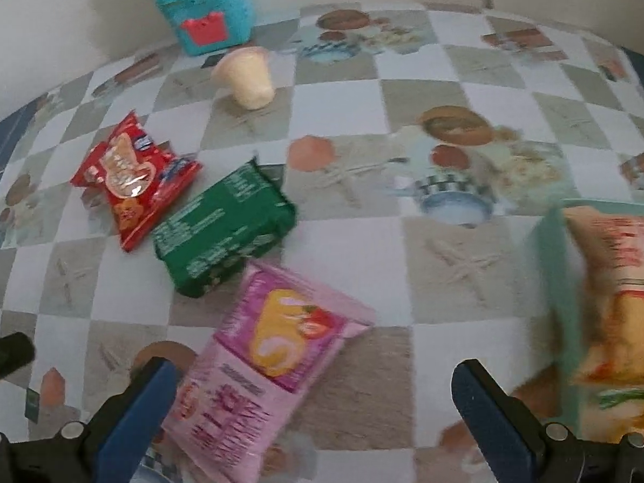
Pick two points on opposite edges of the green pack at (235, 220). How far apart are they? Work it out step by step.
Physical size ≈ 7.3 cm
Edge pixels: (165, 268), (281, 190)
Size in the image = √((281 − 165)² + (268 − 190)²) = 140 px
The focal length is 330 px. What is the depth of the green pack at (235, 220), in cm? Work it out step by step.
Depth = focal length × physical size / size in the image = 330 × 7.3 / 140 = 17.2 cm
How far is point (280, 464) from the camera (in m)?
0.141
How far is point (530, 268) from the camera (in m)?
0.159
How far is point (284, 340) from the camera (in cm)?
13.1
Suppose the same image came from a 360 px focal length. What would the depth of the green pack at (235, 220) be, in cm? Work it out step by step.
Depth = focal length × physical size / size in the image = 360 × 7.3 / 140 = 18.8 cm
